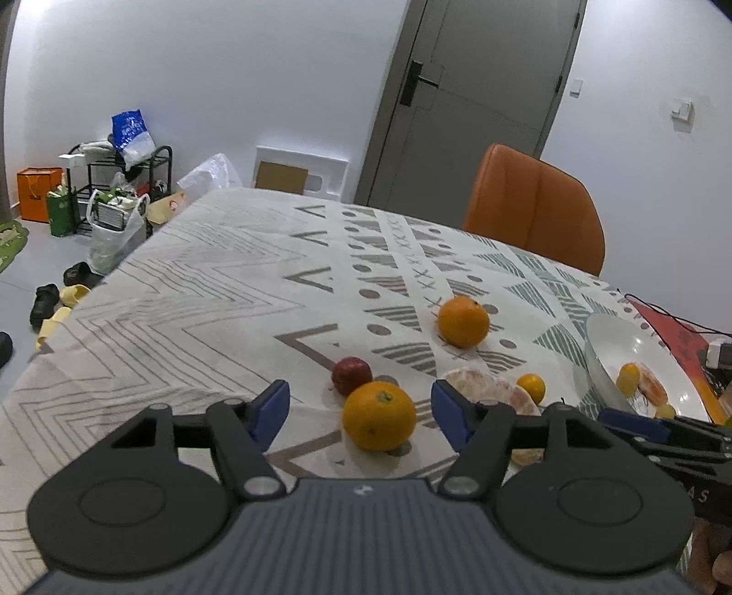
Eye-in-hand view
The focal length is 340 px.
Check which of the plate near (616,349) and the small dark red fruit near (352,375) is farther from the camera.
That would be the plate.
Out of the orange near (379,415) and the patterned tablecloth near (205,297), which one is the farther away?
The patterned tablecloth.
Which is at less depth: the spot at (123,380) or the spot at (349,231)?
That's the spot at (123,380).
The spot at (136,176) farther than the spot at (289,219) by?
Just about 95.8 centimetres.
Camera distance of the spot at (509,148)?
Depth: 70.9 centimetres.
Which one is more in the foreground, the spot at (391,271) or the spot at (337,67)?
The spot at (391,271) is the nearer one.
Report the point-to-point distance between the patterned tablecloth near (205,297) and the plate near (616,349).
42.5 centimetres
